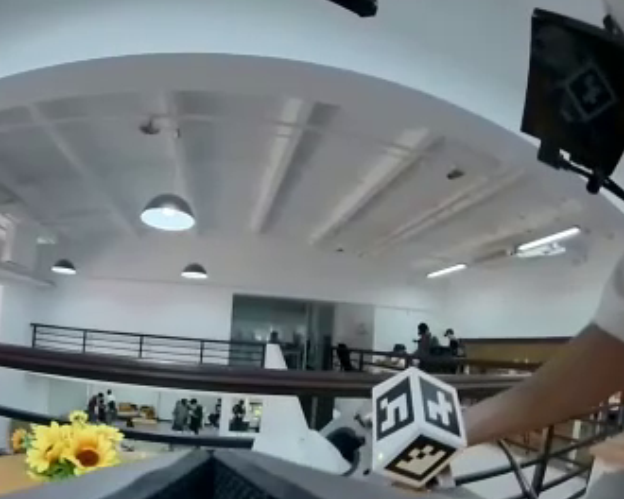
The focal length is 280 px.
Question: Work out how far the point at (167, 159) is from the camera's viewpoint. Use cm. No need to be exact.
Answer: 323 cm.

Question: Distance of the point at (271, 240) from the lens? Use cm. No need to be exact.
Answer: 563 cm.

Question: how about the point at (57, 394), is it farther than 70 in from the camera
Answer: Yep.

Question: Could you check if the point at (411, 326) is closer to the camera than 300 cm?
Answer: Nope.

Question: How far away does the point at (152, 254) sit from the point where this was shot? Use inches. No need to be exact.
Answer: 188 in.

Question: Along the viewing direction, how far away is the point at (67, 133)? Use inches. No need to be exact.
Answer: 90 in.

